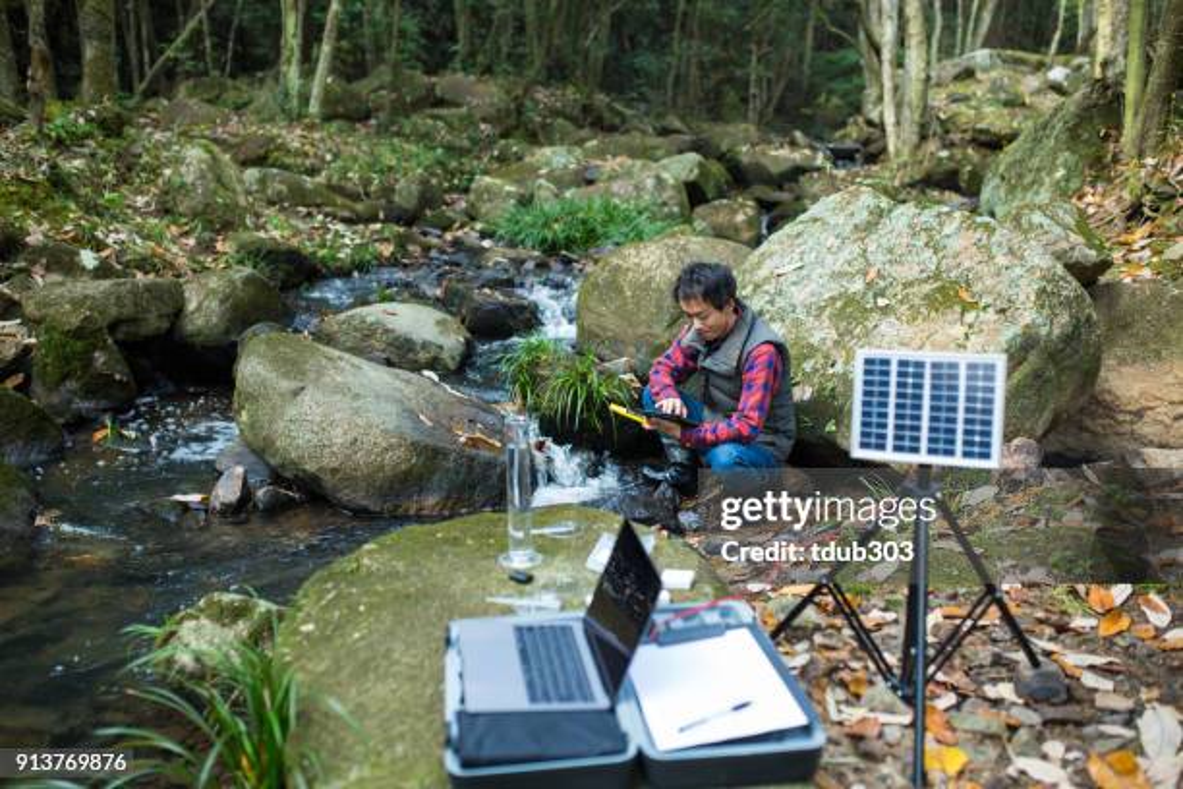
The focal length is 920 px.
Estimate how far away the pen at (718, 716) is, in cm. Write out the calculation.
Edge pixels: (676, 731), (752, 701)
Real size across the line of sight ≈ 20.8 cm
Size in the image = √((752 − 676)² + (731 − 701)²) = 82 px
Depth = focal length × real size ÷ size in the image = 920 × 20.8 ÷ 82 = 233.4 cm
